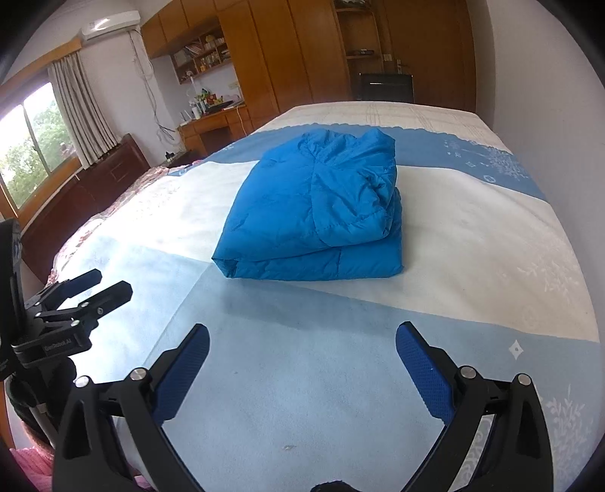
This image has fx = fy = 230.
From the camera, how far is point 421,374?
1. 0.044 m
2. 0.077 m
2.
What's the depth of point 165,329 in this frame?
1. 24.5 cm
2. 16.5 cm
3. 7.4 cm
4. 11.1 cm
1.
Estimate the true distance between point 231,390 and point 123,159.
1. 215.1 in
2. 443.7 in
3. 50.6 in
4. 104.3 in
4.
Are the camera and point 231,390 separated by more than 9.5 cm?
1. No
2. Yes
2.
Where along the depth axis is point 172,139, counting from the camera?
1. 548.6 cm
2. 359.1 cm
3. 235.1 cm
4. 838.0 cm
3.
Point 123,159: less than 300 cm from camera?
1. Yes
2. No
1.
